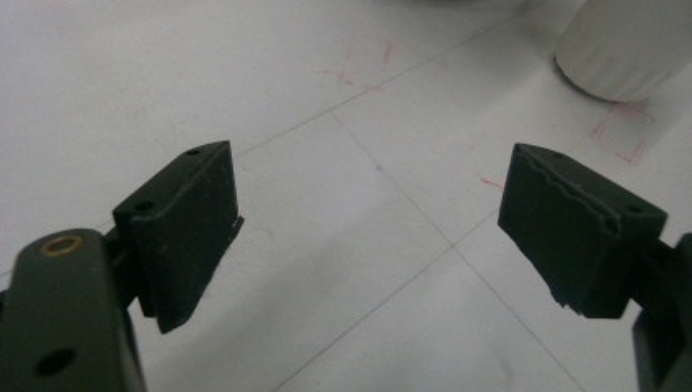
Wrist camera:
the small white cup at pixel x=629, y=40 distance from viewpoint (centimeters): 17.7
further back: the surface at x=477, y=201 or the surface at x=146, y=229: surface at x=477, y=201
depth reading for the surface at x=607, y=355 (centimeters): 13.9
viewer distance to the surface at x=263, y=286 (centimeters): 14.0
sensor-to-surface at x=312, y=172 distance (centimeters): 16.8
